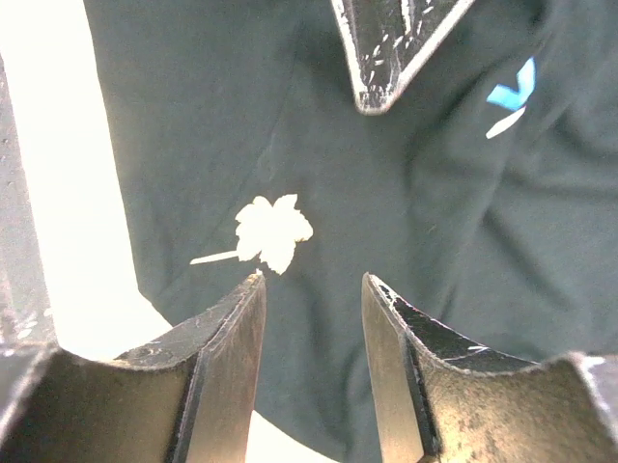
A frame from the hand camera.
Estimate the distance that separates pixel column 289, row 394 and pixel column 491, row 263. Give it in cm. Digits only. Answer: 14.9
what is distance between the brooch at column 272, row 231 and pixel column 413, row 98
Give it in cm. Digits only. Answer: 11.0
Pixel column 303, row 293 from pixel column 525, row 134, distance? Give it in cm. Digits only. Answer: 16.0
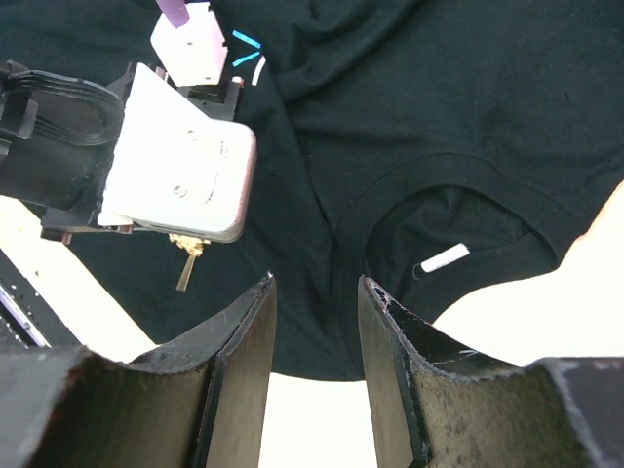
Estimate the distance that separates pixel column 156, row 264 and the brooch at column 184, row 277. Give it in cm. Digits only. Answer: 2.9
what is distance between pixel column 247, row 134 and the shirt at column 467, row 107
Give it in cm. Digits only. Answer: 18.1
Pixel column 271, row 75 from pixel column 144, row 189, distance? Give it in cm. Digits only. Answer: 17.3
